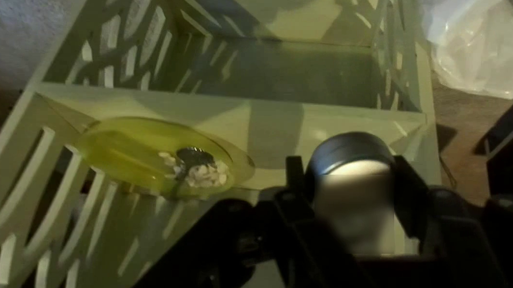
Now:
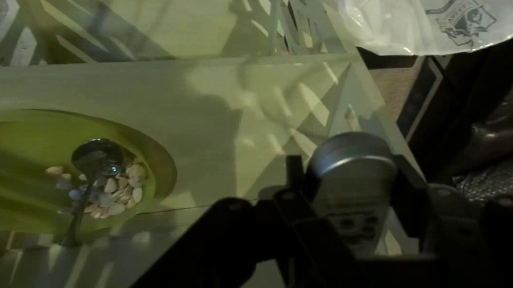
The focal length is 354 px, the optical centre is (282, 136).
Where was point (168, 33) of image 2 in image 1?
[275, 17]
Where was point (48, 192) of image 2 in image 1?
[158, 164]
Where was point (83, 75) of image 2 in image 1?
[188, 103]
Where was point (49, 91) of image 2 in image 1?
[164, 109]
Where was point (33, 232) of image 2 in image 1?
[146, 187]
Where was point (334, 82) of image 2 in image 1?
[404, 135]
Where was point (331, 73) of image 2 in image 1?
[401, 129]
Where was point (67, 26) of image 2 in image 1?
[190, 4]
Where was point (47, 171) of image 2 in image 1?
[159, 154]
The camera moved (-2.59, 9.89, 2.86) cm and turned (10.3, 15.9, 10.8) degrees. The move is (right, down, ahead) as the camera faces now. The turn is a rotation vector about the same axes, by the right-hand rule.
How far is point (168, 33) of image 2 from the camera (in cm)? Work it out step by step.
Match in image 1: (275, 17)
Lens distortion: small
Corrected for the turn = (275, 17) rotated by (-10.3, -15.9, -10.8) degrees = (159, 93)
Parallax in y = 93 − 33 = 60 px
Pixels from centre = 93 − 136 = -43 px
Depth = (focal length × move down − pixels from centre × move ahead) ÷ parallax = (354 × 9.89 − (-43) × 2.86) ÷ 60 = (3501.06 − (-122.98)) ÷ 60 = 3624.04 ÷ 60 = 60.4 cm
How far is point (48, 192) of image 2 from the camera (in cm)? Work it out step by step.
Match in image 1: (158, 164)
Lens distortion: small
Corrected for the turn = (158, 164) rotated by (-10.3, -15.9, -10.8) degrees = (41, 278)
Parallax in y = 278 − 192 = 86 px
Pixels from centre = 278 − 136 = 142 px
Depth = (focal length × move down − pixels from centre × move ahead) ÷ parallax = (354 × 9.89 − 142 × 2.86) ÷ 86 = (3501.06 − 406.12) ÷ 86 = 3094.94 ÷ 86 = 36.0 cm
